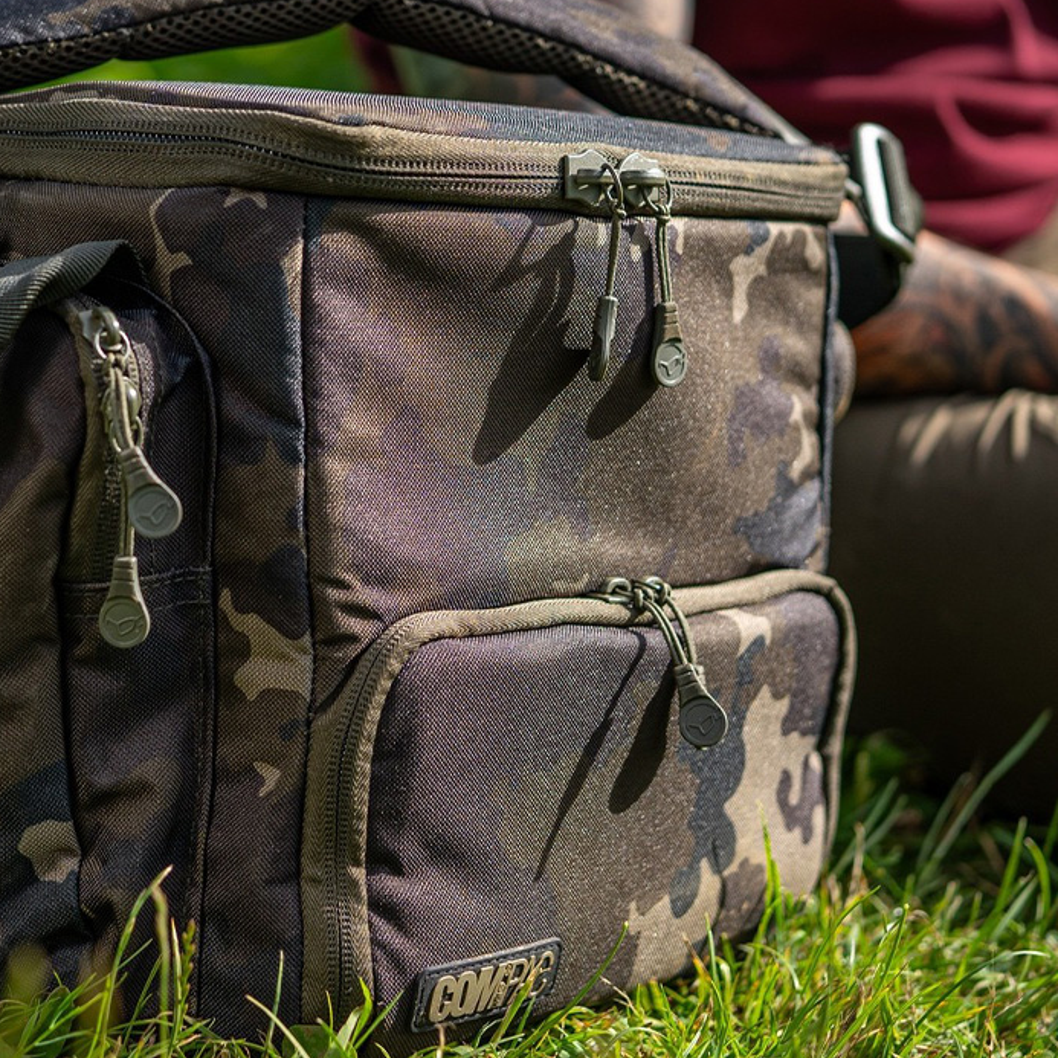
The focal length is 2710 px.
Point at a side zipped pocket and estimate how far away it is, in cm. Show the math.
Position in the image: (138, 619)
Edges: (138, 289), (138, 997)
Size in the image = 997 − 289 = 708 px
Actual size ≈ 20.6 cm
Distance from the camera = focal length × actual size ÷ size in the image = 2710 × 20.6 ÷ 708 = 78.9 cm
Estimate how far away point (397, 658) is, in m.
0.785
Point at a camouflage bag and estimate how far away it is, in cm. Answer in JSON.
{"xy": [267, 489], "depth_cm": 78.3}
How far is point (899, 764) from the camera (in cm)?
108.2
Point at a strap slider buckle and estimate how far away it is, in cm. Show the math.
Position in the image: (884, 191)
Edges: (866, 124), (906, 264)
Size in the image = √((906 − 866)² + (264 − 124)²) = 146 px
Actual size ≈ 5.2 cm
Distance from the camera = focal length × actual size ÷ size in the image = 2710 × 5.2 ÷ 146 = 96.5 cm
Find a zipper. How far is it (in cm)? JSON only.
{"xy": [313, 161], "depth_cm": 76.8}
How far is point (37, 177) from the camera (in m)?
0.814
